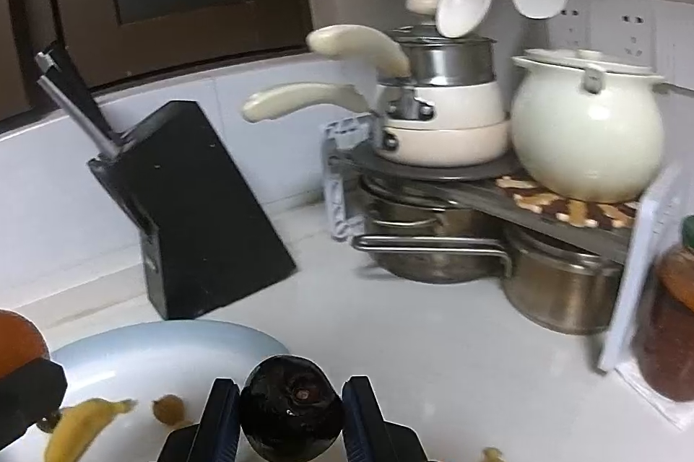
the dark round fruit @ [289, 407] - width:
0.03 meters
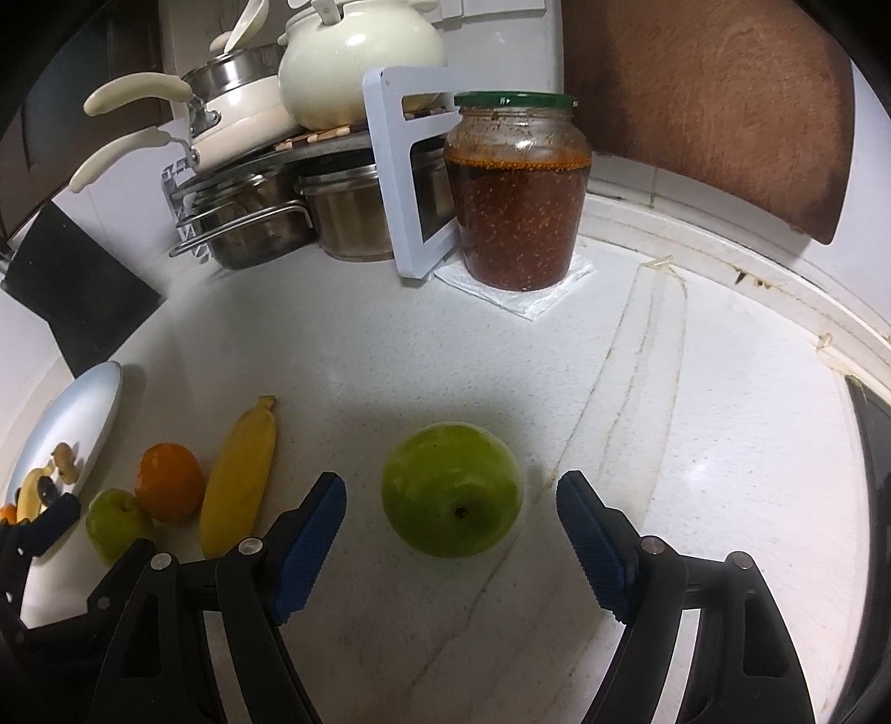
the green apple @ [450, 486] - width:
0.05 meters
